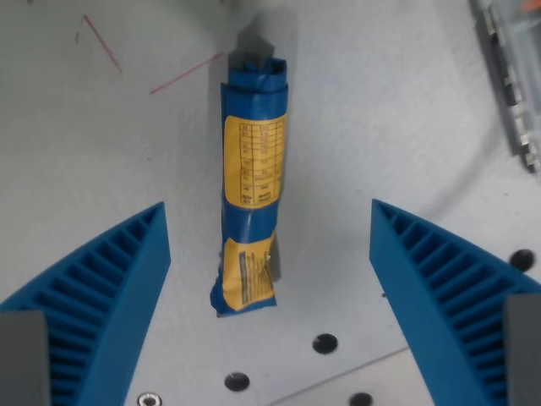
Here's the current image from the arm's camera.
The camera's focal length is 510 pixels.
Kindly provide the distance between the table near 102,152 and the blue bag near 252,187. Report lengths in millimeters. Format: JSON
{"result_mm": 93}
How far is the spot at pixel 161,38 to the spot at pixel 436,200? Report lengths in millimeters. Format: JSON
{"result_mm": 185}
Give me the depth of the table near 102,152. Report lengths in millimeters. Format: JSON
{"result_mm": 294}
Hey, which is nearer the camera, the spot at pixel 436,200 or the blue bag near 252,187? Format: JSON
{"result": "blue bag near 252,187"}
